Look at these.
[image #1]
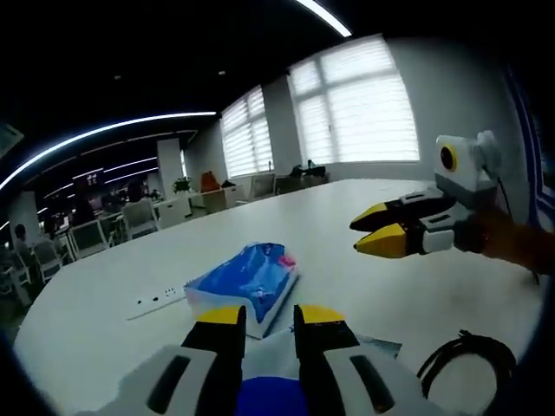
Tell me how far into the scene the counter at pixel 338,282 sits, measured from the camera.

0.244 meters

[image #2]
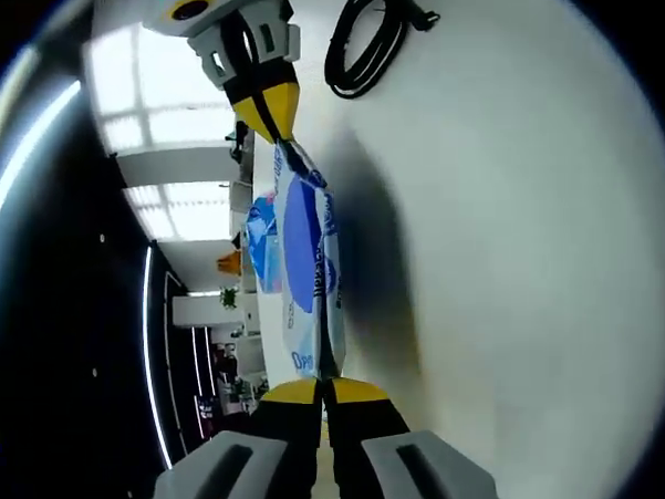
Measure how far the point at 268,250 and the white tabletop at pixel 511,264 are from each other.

0.260 meters

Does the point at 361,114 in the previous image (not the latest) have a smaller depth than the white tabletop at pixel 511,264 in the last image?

No

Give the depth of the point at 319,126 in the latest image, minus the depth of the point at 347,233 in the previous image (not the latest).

-0.156 meters

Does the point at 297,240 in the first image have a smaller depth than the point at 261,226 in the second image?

No

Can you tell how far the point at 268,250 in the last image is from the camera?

0.283 meters

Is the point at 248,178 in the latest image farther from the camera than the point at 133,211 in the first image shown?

Yes

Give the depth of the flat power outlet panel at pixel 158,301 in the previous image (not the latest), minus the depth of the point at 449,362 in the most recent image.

0.140 meters

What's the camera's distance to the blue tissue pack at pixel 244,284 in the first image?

0.180 meters

